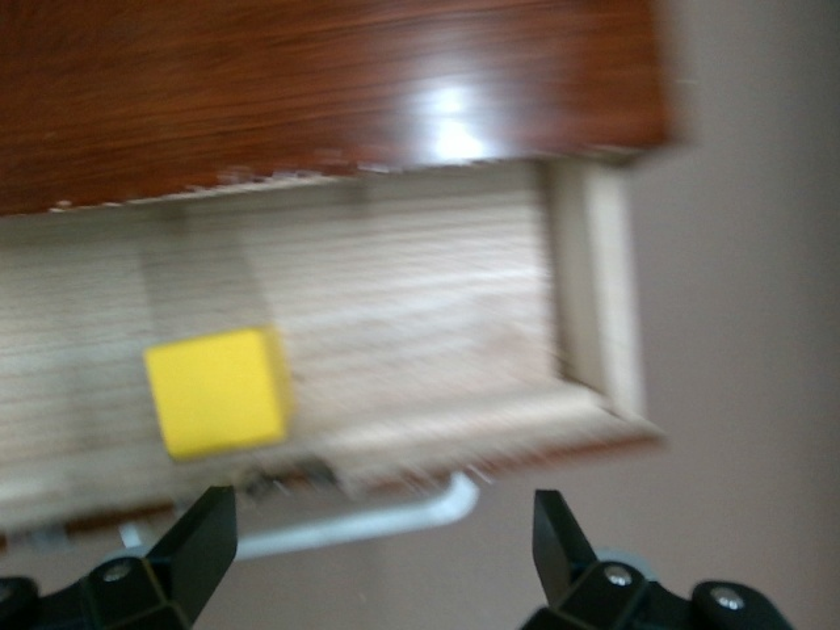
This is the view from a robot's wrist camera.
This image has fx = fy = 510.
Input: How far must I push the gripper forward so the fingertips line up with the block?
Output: 4.7 centimeters
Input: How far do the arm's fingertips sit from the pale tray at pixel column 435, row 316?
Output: 13.3 centimeters
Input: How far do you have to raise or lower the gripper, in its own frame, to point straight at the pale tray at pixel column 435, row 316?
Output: up: 4.6 centimeters
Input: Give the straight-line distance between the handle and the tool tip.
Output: 20.4 centimeters
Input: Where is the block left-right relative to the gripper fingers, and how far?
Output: left: 7.3 centimeters
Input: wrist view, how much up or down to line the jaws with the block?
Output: up: 2.4 centimeters
